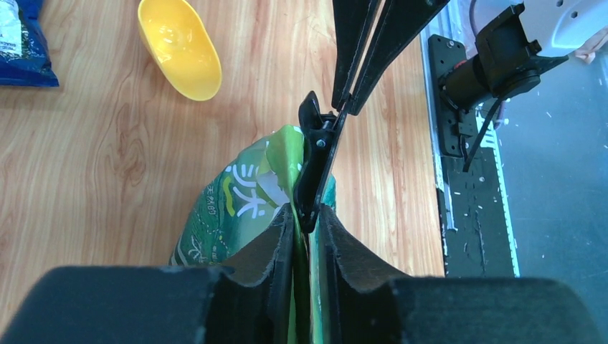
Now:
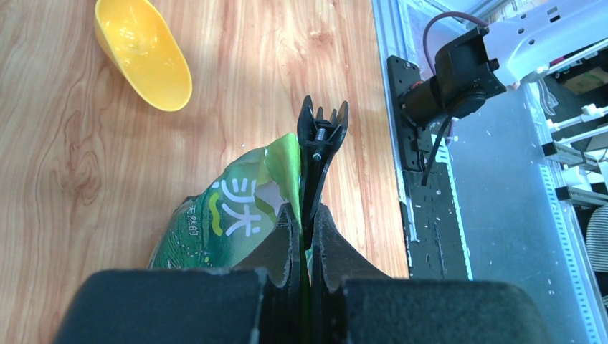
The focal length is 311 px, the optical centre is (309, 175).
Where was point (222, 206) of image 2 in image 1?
[233, 188]
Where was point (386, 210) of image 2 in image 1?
[420, 196]
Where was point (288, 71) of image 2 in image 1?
[320, 57]
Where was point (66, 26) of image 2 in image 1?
[117, 28]
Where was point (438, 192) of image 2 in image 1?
[481, 179]
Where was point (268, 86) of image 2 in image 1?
[299, 73]
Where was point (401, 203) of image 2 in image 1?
[438, 190]
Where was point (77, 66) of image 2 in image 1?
[126, 63]
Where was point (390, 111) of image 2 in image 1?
[429, 93]
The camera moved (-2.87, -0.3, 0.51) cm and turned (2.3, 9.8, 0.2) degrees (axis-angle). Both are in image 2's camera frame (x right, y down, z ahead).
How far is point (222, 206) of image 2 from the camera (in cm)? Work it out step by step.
Same point in image 1: (233, 188)
Lens distortion: small
Without the rotation = (233, 188) rotated by (-2.3, -9.8, -0.2) degrees = (173, 202)
Disparity in x = 173 − 222 = -49 px
Pixels from centre = 173 − 309 = -136 px
Depth = (focal length × move right − pixels from centre × move ahead) ÷ disparity = (311 × (-2.87) − (-136) × 0.51) ÷ (-49) = (-892.57 − (-69.36)) ÷ (-49) = -823.21 ÷ (-49) = 16.8 cm
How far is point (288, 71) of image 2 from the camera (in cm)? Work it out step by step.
Same point in image 1: (320, 57)
Lens distortion: small
Without the rotation = (320, 57) rotated by (-2.3, -9.8, -0.2) degrees = (266, 70)
Disparity in x = 266 − 288 = -22 px
Pixels from centre = 266 − 309 = -43 px
Depth = (focal length × move right − pixels from centre × move ahead) ÷ disparity = (311 × (-2.87) − (-43) × 0.51) ÷ (-22) = (-892.57 − (-21.93)) ÷ (-22) = -870.64 ÷ (-22) = 39.6 cm
